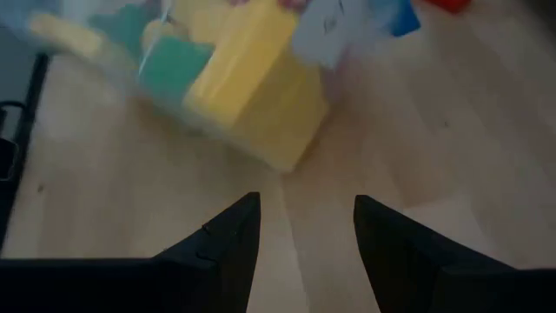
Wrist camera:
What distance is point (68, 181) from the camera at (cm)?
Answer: I'd estimate 26.1 cm.
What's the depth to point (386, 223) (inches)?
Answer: The camera is 3.1 in from point (386, 223).
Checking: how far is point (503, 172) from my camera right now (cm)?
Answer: Looks like 21.1 cm.
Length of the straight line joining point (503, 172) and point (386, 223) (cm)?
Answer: It comes to 19.2 cm.
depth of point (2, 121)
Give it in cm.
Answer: It's roughly 29.1 cm from the lens.
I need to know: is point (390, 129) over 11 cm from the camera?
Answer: Yes
